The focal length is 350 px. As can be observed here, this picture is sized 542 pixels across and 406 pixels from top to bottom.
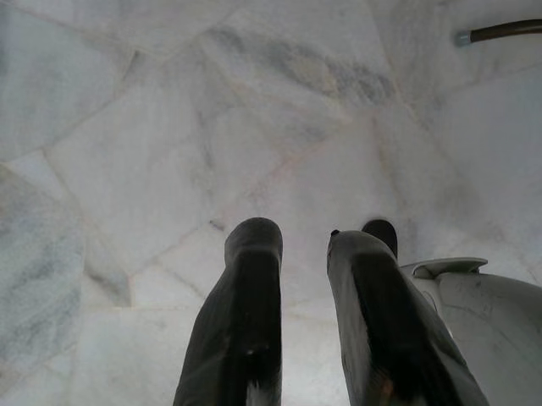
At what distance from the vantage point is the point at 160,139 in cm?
70.6

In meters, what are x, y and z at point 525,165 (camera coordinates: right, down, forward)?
(0.466, -0.068, 0.642)

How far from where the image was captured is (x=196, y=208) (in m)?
0.697

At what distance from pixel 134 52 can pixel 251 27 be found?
24.6 centimetres

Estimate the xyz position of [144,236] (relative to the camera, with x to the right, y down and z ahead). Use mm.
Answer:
(-260, 69, 707)

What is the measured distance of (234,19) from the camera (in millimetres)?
697

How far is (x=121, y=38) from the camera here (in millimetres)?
718

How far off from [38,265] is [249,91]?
1.853ft

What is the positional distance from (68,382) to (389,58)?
2.997 ft

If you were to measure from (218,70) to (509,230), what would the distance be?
63.1 cm

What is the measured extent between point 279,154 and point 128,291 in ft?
1.347

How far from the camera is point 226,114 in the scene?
27.19 inches

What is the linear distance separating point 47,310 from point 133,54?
559mm

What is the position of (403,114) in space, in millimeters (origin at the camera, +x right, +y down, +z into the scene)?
(248, -167, 661)

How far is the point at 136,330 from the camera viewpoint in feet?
2.308

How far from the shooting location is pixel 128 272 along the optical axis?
0.708m

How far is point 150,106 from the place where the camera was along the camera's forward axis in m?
0.707

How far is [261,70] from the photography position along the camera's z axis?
688 mm
